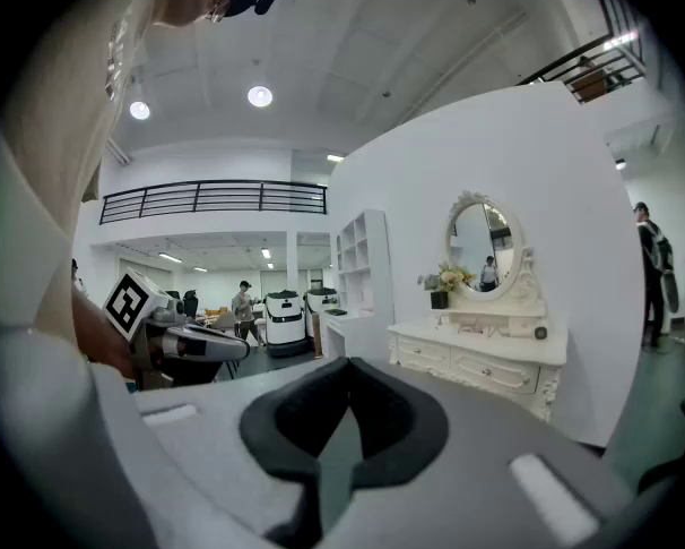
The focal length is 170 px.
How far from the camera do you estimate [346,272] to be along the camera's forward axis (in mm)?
2390

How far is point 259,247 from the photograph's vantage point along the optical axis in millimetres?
4840

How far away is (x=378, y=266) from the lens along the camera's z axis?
1.817 m

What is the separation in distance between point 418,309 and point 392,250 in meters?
0.700

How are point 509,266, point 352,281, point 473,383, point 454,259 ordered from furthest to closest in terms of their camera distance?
point 352,281 > point 454,259 > point 509,266 > point 473,383

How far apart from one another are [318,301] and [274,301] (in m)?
0.744

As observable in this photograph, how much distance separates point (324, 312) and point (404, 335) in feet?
4.483

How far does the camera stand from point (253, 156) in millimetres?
3906

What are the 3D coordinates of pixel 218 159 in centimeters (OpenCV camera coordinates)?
(-336.9, -309.8, 354.7)

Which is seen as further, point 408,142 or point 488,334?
point 408,142

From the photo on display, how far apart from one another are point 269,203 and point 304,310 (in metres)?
2.624

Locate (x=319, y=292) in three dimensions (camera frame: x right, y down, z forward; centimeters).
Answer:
(-41.6, 32.4, 303.9)

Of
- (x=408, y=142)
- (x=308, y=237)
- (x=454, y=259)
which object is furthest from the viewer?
(x=308, y=237)

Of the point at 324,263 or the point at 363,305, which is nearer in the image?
the point at 363,305

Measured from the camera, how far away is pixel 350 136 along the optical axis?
14.020 ft

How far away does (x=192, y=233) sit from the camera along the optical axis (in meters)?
3.131

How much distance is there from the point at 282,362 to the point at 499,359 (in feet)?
8.634

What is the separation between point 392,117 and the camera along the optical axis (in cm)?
390.1

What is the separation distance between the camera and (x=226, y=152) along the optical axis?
3.632m

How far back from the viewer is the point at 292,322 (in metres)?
2.766

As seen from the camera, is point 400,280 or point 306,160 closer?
point 400,280

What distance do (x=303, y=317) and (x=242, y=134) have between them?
4.931m

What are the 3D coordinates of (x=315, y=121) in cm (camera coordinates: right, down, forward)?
(-77.0, -420.5, 377.6)
